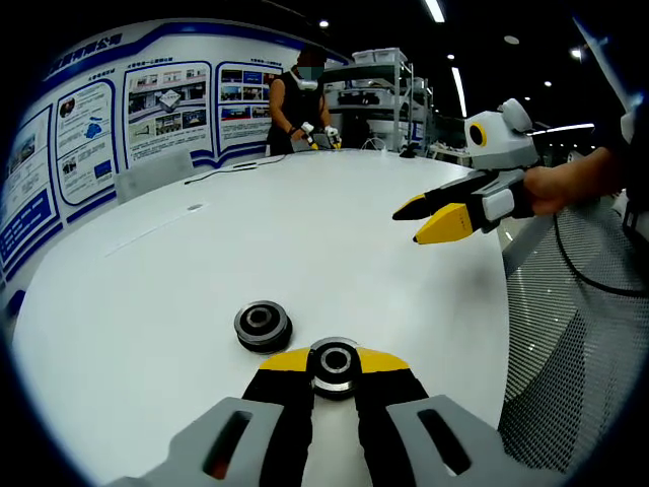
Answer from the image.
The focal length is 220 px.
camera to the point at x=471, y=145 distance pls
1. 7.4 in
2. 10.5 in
1
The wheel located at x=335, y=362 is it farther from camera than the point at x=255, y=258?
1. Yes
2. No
2
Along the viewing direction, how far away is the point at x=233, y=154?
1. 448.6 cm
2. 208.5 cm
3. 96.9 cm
2
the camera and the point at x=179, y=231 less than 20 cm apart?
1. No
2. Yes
1
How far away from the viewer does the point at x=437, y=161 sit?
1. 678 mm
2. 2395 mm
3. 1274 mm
3
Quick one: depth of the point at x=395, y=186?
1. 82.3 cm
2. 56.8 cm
2
